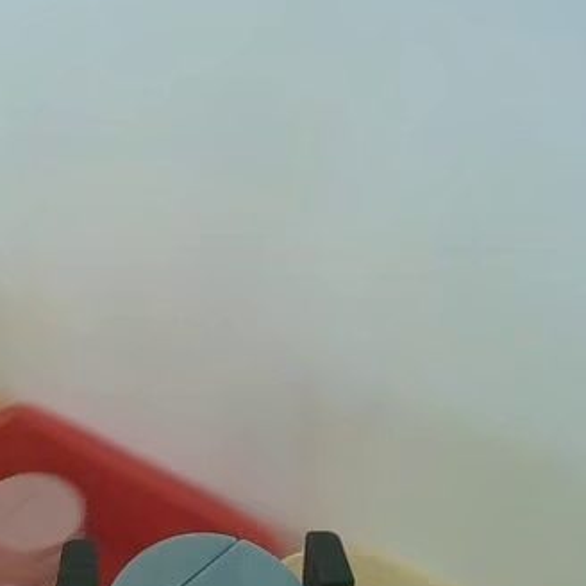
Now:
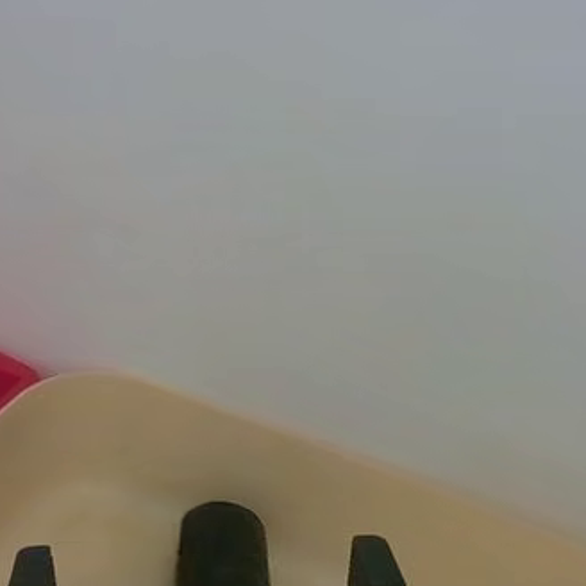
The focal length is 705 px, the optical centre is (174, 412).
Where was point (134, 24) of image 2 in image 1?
[443, 232]
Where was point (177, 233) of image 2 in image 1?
[451, 430]
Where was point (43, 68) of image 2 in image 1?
[330, 261]
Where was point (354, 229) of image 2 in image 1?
out of view
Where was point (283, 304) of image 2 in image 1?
[564, 516]
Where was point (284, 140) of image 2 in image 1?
out of view
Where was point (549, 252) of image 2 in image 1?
out of view
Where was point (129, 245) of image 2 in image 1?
[392, 432]
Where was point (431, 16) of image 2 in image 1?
out of view
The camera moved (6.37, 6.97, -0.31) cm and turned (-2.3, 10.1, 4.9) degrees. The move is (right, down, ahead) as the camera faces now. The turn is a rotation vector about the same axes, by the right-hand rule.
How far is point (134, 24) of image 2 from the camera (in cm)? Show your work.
Same point in image 1: (443, 232)
Lens distortion: small
Corrected for the turn = (443, 232) rotated by (2.3, -10.1, -4.9) degrees = (294, 194)
Parallax in y = 194 − 24 = 170 px
Pixels from centre = 194 − 412 = -218 px
Depth = (focal length × move down − pixels from centre × move ahead) / parallax = (705 × 6.97 − (-218) × (-0.31)) / 170 = (4913.85 − 67.58) / 170 = 4846.27 / 170 = 28.5 cm
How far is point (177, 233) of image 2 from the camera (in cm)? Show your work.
Same point in image 1: (451, 430)
Lens distortion: small
Corrected for the turn = (451, 430) rotated by (2.3, -10.1, -4.9) degrees = (315, 384)
Parallax in y = 384 − 233 = 151 px
Pixels from centre = 384 − 412 = -28 px
Depth = (focal length × move down − pixels from centre × move ahead) / parallax = (705 × 6.97 − (-28) × (-0.31)) / 151 = (4913.85 − 8.68) / 151 = 4905.17 / 151 = 32.5 cm
